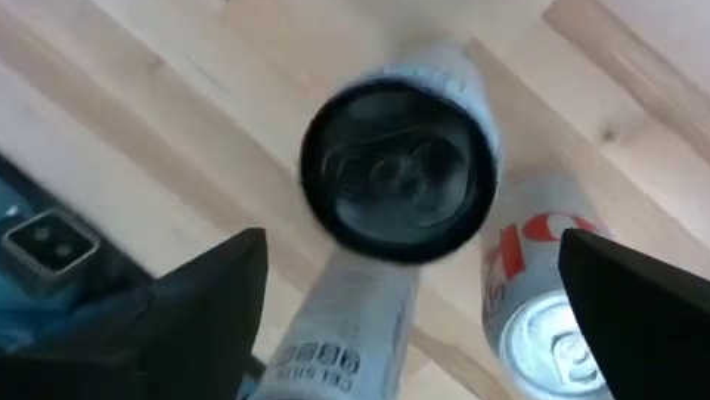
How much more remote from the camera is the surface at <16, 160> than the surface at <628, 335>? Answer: 272 mm
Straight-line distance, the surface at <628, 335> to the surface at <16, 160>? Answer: 401 mm
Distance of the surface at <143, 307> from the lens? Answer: 71 mm
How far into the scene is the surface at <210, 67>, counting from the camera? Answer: 296 mm
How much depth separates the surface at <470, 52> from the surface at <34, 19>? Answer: 52 mm
